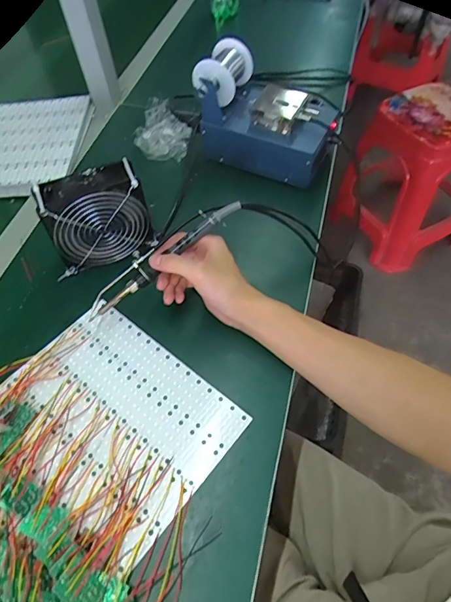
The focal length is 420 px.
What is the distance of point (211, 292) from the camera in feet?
1.49

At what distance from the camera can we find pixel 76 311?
1.705 ft

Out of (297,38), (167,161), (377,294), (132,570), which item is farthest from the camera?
(377,294)

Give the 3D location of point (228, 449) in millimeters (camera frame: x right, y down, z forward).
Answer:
(3, 150, 425)

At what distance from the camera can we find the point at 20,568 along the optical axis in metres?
0.35

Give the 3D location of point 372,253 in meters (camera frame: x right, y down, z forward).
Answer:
(0.505, -0.163, 1.442)

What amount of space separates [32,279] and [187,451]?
306mm

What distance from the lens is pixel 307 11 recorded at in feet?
3.43

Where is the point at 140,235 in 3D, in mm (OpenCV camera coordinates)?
(-109, -84, 539)

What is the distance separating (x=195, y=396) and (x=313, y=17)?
1.02 metres

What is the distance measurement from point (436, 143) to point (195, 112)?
32.16 inches

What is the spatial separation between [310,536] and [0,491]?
0.37 m

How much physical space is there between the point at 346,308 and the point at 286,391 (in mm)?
1038

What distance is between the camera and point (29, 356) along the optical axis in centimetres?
48.2

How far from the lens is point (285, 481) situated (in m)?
0.59

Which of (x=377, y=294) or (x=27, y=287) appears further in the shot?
(x=377, y=294)

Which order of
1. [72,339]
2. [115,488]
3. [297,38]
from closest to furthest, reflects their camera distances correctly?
1. [115,488]
2. [72,339]
3. [297,38]

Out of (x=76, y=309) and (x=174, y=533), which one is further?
(x=76, y=309)

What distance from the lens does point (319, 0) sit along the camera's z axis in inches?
39.75

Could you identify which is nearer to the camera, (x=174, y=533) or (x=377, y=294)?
(x=174, y=533)

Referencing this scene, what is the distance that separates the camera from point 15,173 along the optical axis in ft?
2.17

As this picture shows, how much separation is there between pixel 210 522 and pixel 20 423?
218mm

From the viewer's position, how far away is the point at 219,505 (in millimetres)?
396
